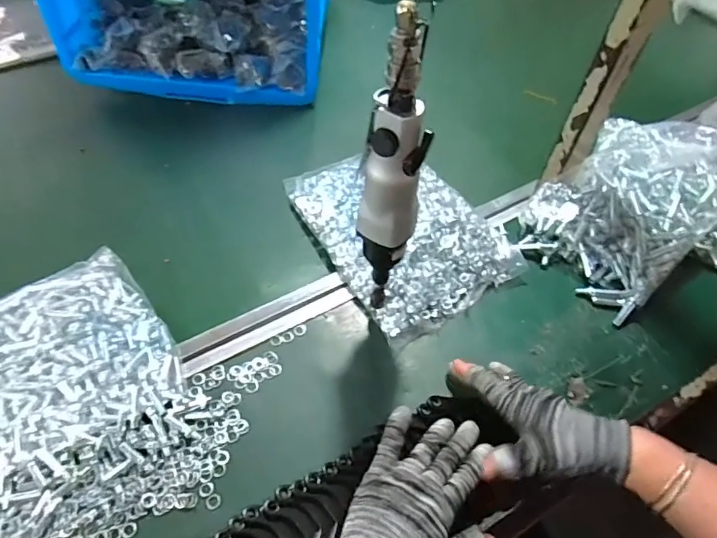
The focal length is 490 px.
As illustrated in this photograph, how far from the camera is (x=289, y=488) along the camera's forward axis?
0.435 meters

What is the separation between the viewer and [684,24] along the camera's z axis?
3.225 ft

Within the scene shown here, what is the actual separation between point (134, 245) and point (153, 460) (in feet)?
0.870

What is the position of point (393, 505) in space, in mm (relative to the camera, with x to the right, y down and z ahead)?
(28, 190, 398)

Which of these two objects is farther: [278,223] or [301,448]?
[278,223]

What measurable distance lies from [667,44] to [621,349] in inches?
30.40

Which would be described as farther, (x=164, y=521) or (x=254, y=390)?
(x=254, y=390)

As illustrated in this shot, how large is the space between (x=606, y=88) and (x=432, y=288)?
11.08 inches

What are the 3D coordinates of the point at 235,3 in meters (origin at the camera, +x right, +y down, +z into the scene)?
(-0.191, -0.412, 0.766)

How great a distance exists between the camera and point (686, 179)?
2.002ft

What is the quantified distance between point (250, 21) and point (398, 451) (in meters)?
0.678

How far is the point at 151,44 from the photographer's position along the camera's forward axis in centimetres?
73.9

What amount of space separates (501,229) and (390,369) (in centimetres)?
24.0

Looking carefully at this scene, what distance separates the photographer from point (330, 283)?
576 mm

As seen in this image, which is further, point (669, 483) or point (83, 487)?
point (83, 487)

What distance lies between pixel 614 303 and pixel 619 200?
0.124 metres

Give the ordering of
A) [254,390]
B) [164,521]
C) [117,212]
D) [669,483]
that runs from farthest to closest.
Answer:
[117,212], [254,390], [164,521], [669,483]

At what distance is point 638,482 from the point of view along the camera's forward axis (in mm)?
406

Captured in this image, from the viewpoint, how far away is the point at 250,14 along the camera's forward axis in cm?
77.4

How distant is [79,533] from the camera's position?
426 millimetres

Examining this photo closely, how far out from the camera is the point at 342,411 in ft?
1.621

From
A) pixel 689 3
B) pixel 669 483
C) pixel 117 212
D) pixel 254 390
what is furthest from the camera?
pixel 689 3

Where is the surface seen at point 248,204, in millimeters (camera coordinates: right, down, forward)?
(-147, -86, 661)
